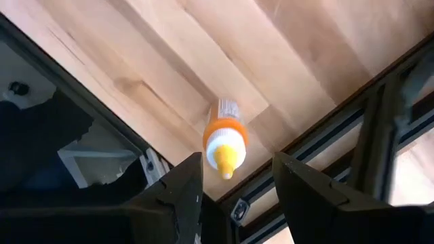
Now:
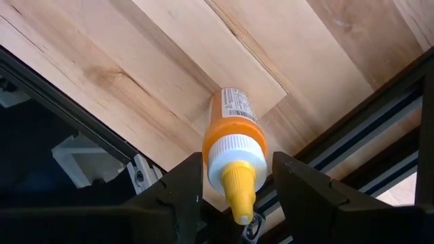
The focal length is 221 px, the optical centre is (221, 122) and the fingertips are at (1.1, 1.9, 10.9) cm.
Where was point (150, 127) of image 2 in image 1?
[161, 127]
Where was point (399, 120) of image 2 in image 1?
[351, 129]
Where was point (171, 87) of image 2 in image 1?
[179, 96]
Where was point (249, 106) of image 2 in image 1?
[239, 112]
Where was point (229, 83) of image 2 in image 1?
[225, 94]
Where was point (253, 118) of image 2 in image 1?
[241, 122]
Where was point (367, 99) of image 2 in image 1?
[331, 112]
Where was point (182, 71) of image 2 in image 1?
[189, 84]
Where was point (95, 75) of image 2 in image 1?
[121, 84]
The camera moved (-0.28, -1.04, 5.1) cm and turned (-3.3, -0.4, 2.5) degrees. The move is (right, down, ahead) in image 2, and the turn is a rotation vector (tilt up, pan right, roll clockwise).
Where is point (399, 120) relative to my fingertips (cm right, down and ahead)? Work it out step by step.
In image 1: (351, 129)
Lens distortion: small
With the camera's turn undone = (351, 129) rotated by (3.3, 0.4, -2.5) degrees = (353, 111)
Parallax in x = 353 - 399 = -46 px
Pixels from centre = 353 - 221 = 132 px
Depth = (focal length × move right - pixels from centre × move ahead) / parallax = (221 × (-0.28) - 132 × 5.1) / (-46) = (-61.88 - 673.2) / (-46) = -735.08 / (-46) = 16.0 cm
Right of the camera ≈ 13.1 cm
Down from the camera ≈ -0.1 cm
Offset = (right, down, depth) - fingertips = (13.1, -0.1, 16.0) - (1.1, 1.9, 10.9) = (12.0, -2.0, 5.1) cm
Would closing now pinch that exact spot? no
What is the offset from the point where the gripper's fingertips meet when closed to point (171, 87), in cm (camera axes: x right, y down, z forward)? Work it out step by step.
In image 1: (179, 96)
Lens distortion: small
With the camera's turn undone = (179, 96) rotated by (3.3, 0.4, -2.5) degrees = (179, 85)
Parallax in x = 179 - 171 = 8 px, too small to triangulate
Depth by eye ≈ 17.7 cm
Right of the camera = (x - centre x) × depth / focal length = (171 - 221) × 17.7 / 221 = -4.0 cm
Down from the camera = (y - centre y) × depth / focal length = (87 - 122) × 17.7 / 221 = -2.8 cm
Offset = (right, down, depth) - fingertips = (-4.0, -2.8, 17.7) - (1.1, 1.9, 10.9) = (-5.1, -4.7, 6.8) cm
Would closing now pinch that exact spot? no
